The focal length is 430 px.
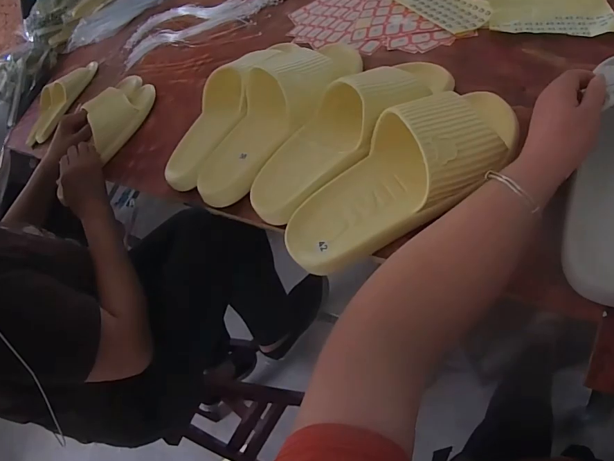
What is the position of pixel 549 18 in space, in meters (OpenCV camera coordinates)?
(0.279, -0.277, 0.425)

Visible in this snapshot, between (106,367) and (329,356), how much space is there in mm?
405

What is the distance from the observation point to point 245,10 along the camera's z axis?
0.754 m

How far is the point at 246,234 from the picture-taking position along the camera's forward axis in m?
0.868

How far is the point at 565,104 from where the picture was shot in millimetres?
279

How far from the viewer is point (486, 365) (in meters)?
0.818

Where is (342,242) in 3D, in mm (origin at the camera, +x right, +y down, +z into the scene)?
(31, 10, 369)

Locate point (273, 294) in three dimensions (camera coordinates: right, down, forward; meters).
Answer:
(-0.079, 0.142, 0.966)

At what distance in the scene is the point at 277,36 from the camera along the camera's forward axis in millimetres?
639

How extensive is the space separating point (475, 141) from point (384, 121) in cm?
8.3

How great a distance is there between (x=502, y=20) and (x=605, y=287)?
0.372 metres

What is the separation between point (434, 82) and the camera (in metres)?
0.403

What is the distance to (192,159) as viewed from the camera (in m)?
0.507

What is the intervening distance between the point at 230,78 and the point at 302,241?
0.263 metres

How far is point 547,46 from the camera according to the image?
401 mm

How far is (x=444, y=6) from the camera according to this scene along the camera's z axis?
1.655 feet
